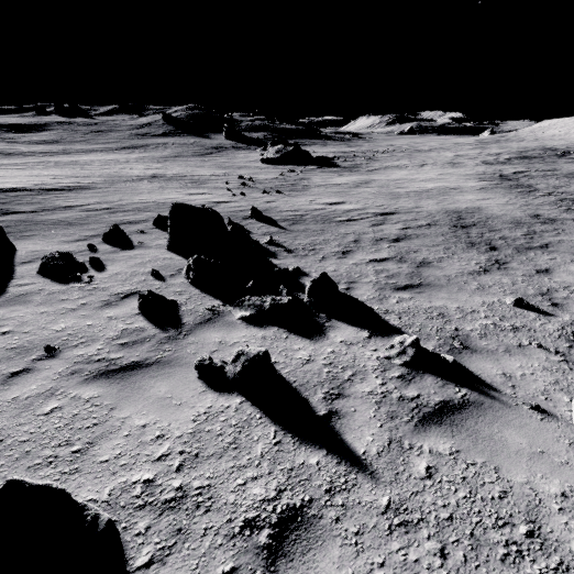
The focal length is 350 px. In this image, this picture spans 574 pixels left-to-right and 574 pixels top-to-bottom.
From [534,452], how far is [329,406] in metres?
2.14

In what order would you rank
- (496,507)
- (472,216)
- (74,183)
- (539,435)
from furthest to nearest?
(74,183) > (472,216) > (539,435) > (496,507)

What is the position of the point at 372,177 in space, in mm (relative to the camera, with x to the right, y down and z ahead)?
(6594, -8380, 27140)

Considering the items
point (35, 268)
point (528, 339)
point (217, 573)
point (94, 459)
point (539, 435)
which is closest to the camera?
point (217, 573)

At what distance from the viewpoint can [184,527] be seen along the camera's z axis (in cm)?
277

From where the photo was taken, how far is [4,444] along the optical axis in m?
3.58

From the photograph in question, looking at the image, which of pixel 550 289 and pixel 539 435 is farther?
pixel 550 289

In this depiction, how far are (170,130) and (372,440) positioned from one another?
86101mm

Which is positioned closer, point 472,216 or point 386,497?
point 386,497

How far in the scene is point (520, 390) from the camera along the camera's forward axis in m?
4.38

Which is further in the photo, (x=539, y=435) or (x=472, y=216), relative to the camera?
(x=472, y=216)

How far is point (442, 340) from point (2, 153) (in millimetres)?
58750

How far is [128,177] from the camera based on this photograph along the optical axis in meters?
26.3

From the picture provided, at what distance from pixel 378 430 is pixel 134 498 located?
2.44 metres

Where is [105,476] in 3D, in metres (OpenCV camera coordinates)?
(-1.66, 1.74, 3.22)

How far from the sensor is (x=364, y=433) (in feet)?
12.1

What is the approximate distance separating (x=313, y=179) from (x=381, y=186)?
5.53 m

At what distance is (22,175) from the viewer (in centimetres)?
2664

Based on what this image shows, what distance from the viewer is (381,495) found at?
9.92ft

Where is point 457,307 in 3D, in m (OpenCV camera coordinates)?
(3.36, 0.40, 6.78)

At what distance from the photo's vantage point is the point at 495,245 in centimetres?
1080

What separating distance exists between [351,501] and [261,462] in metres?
0.91

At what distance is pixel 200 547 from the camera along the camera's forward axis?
104 inches
